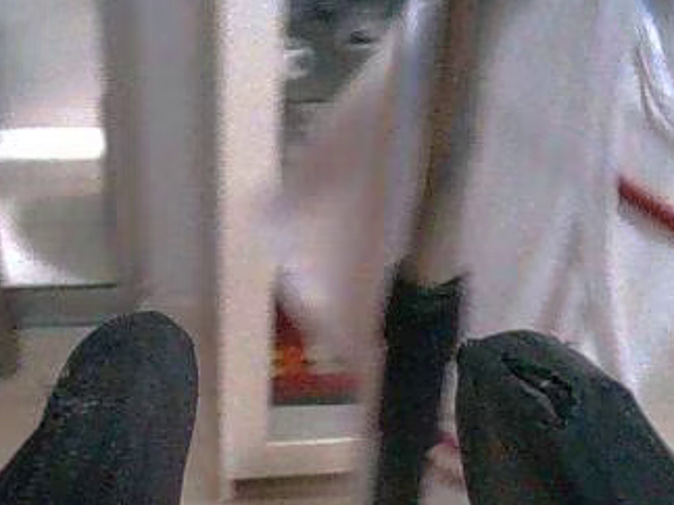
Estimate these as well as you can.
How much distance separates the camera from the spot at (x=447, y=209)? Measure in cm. 29.4 cm.
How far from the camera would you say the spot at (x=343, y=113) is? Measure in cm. 37.0 cm.
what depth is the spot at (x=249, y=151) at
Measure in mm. 889 mm.
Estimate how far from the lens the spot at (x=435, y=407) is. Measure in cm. 33.0 cm.
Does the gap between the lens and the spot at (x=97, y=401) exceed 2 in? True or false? True.
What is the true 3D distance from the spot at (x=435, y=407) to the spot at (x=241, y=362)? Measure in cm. 70.1 cm.
